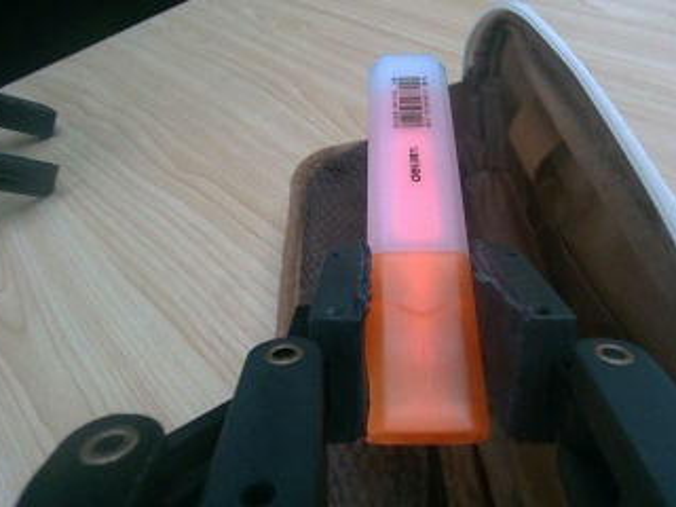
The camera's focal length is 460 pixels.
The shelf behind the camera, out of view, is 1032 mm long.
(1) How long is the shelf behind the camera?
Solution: The shelf behind the camera is 1032 mm long.
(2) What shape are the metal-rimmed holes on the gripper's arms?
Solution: The metal-rimmed holes are round.
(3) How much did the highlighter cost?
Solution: I can't tell the highlighter's price from this photo.
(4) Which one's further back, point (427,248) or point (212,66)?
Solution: Point (212,66).
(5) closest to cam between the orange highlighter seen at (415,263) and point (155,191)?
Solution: The orange highlighter seen at (415,263).
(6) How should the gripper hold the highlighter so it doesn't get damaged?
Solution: Grip it firmly but gently around its sides, without squeezing hard enough to crack the plastic.
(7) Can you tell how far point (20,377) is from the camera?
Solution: 23.3cm.
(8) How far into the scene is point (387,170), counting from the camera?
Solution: 10.2cm.
